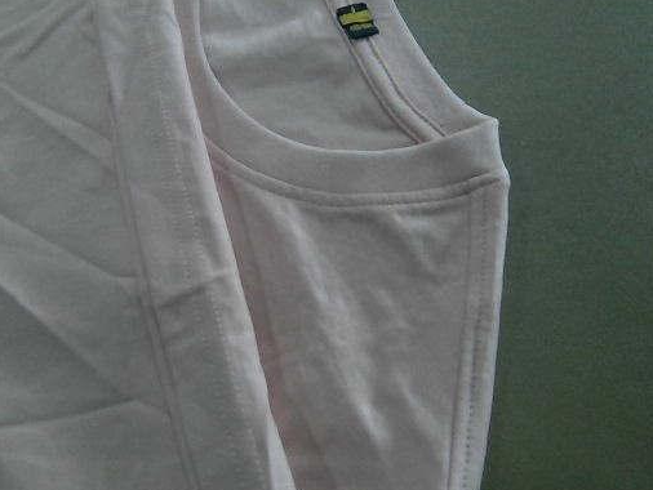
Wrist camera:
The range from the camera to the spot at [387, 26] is 22.6 cm.
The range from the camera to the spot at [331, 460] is 17.2 cm.
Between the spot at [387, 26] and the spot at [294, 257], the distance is 9.7 cm.
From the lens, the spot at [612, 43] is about 21.9 cm away.
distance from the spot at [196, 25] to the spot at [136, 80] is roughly 3.3 cm
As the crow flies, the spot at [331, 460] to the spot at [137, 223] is 10.1 cm.
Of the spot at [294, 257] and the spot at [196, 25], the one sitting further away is the spot at [196, 25].
